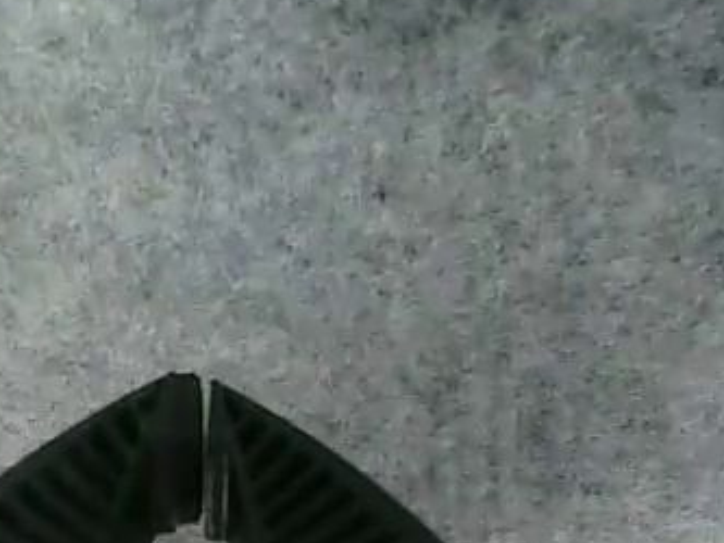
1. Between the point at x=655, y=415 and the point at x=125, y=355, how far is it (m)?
about 0.106 m
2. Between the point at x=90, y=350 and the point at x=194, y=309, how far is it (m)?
about 0.023 m
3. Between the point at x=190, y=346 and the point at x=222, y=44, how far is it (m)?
about 0.060 m
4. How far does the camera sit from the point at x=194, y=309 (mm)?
about 183 mm
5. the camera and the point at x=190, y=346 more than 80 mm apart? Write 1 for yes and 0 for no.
1
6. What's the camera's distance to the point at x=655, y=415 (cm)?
about 20.3 cm
